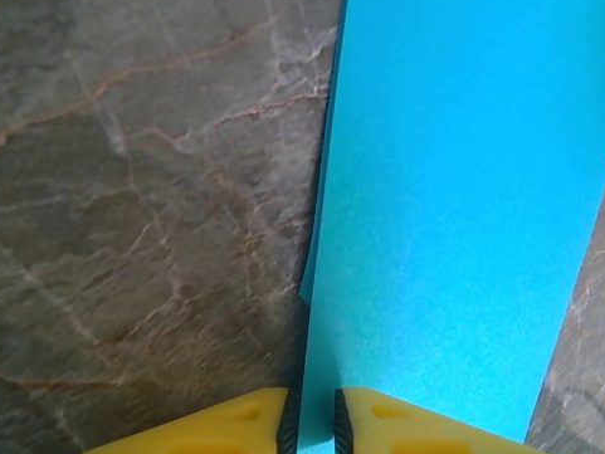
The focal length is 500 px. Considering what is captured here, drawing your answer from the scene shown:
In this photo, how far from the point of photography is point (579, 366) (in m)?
0.182

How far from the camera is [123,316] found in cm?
6.7

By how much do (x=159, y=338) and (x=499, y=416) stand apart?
113 millimetres

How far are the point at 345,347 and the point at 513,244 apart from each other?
50 millimetres

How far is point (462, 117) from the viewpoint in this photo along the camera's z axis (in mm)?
88

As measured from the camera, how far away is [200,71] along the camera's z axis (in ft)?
0.197

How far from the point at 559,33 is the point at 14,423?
0.372 feet

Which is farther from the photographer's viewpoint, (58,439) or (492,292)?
(492,292)

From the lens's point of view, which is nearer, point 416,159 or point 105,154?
point 105,154

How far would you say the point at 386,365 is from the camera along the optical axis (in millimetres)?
101

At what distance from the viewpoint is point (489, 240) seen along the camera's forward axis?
107 mm

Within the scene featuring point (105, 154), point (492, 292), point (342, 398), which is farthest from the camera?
point (492, 292)

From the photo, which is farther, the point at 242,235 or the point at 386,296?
the point at 386,296

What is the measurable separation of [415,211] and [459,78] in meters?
0.024

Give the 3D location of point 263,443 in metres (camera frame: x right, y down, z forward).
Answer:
(-0.005, 0.030, 0.069)

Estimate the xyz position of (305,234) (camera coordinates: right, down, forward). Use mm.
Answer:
(0, 1, 80)

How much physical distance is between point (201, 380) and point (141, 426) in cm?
1.1

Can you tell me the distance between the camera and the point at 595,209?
132 millimetres

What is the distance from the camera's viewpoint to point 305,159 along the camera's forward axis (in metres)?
0.074

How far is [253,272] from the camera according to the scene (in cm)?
7.7

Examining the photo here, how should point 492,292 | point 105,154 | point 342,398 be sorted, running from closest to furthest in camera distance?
point 105,154 < point 342,398 < point 492,292

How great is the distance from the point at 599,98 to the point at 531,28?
0.113 ft

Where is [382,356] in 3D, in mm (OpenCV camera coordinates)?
(16, 26, 100)
